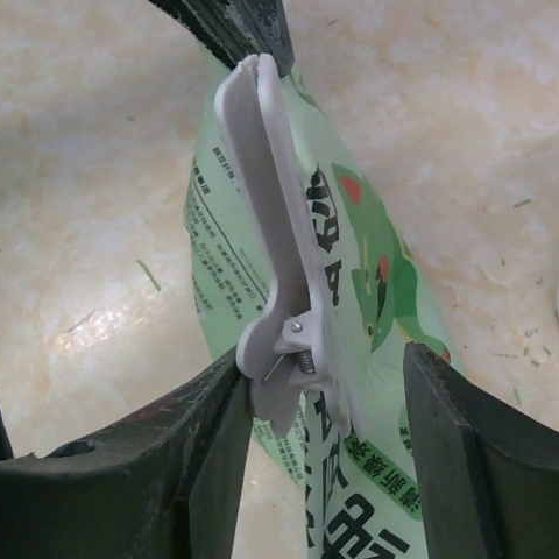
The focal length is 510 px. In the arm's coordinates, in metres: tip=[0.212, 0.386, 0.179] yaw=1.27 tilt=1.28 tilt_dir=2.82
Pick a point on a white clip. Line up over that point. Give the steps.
White clip: at (278, 233)
Where the gripper would land: (334, 352)
Gap right in the image ~ -0.016 m
Gap up in the image ~ 0.019 m
Image right, in the arm's axes = (cos(yaw), sin(yaw)) = (cos(1.27), sin(1.27)) = (0.296, 0.955)
Image up, in the arm's axes = (-sin(yaw), cos(yaw)) = (-0.955, 0.296)
Move = gap right * image right + gap up * image up = -0.016 * (0.296, 0.955) + 0.019 * (-0.955, 0.296) = (-0.023, -0.010) m
New position = tip + move = (0.212, 0.386) + (-0.023, -0.010) = (0.189, 0.376) m
Distance to move = sqrt((-0.023)**2 + (-0.010)**2) = 0.025 m
Lined up before moving (within 0.02 m)? 0.025 >= 0.02, so no
